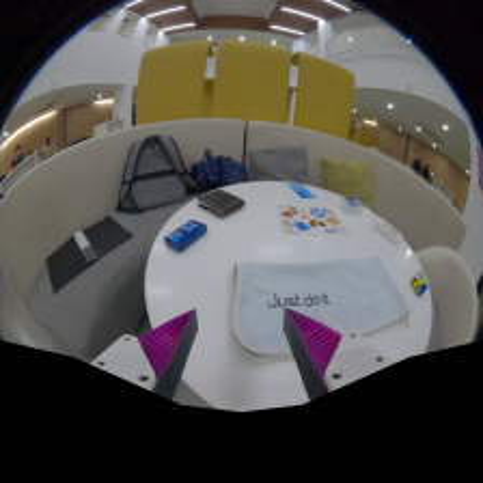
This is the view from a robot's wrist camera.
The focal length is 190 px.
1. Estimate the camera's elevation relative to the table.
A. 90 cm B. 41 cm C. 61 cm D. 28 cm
D. 28 cm
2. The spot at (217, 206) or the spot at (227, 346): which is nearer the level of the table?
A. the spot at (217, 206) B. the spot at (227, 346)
B. the spot at (227, 346)
